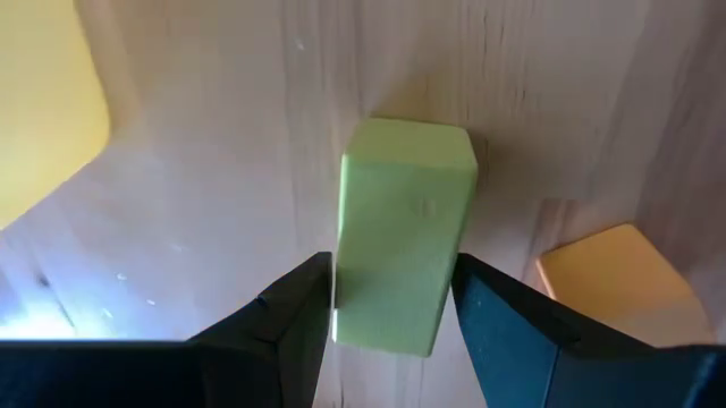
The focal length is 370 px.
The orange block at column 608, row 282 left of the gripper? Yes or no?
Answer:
No.
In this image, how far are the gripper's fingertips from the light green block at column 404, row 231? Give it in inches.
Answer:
1.1 in.
